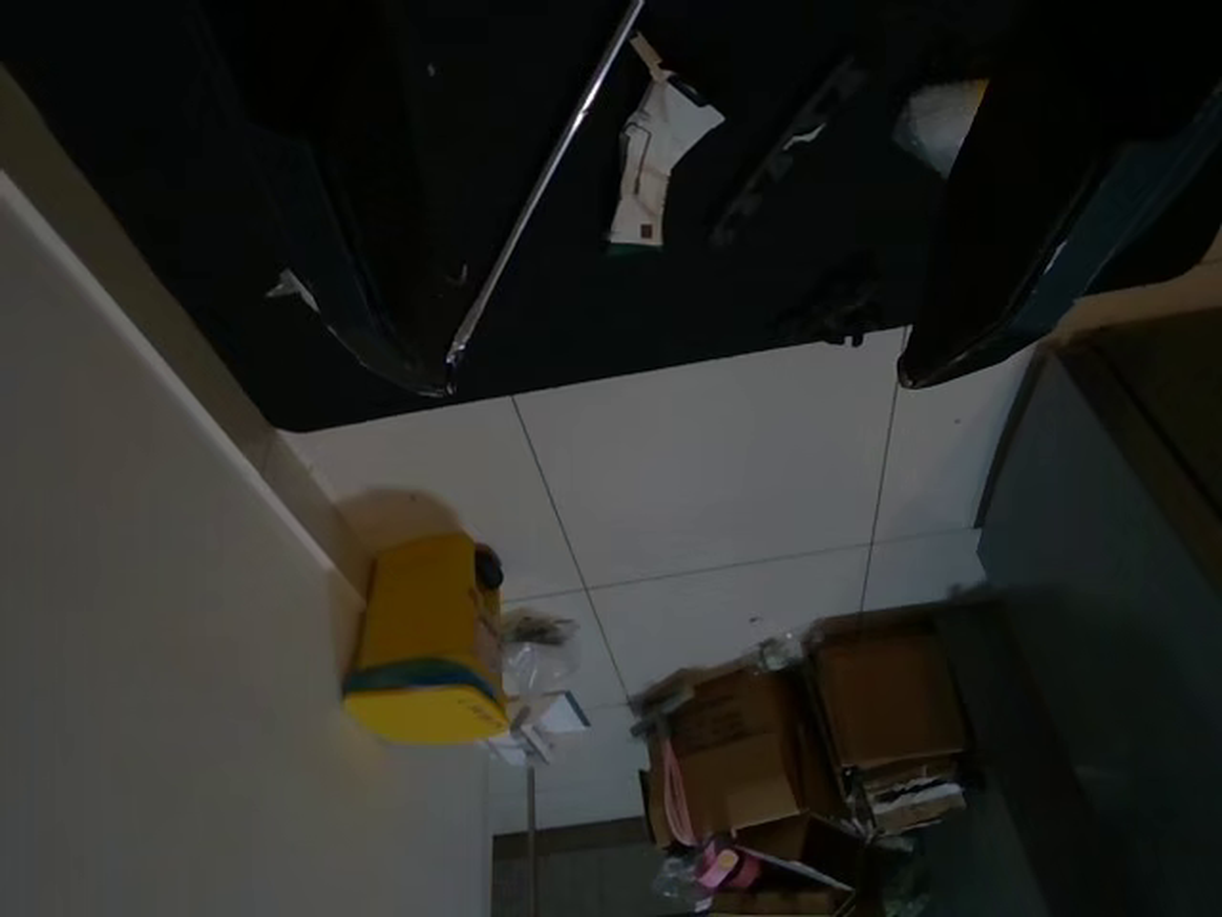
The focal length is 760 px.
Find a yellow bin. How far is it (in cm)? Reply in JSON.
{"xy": [422, 682], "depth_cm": 93.8}
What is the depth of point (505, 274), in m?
0.74
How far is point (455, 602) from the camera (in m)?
1.01
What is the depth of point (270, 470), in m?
0.88
